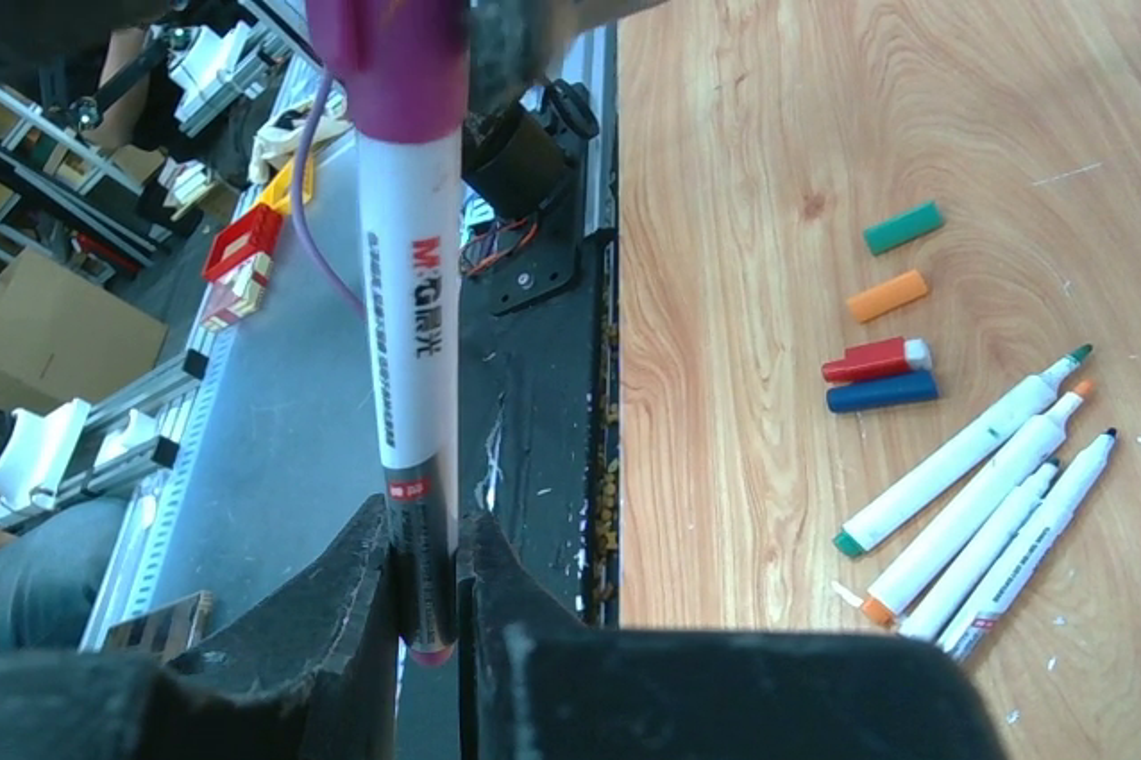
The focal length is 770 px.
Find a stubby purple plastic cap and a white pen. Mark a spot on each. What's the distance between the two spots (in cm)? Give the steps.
Stubby purple plastic cap: at (388, 43), depth: about 6.5 cm
White pen: at (1025, 401), depth: about 27.5 cm
Offset in the image plane: about 21.1 cm
Depth offset = 27.5 - 6.5 = 21.0 cm
Straight-line distance = sqrt(offset in the image plane^2 + depth offset^2) = sqrt(21.1^2 + 21.0^2) = 29.8 cm
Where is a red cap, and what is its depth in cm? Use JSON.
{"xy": [884, 358], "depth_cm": 31.5}
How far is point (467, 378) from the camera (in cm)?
51.4
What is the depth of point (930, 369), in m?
0.311
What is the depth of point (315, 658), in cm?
7.6
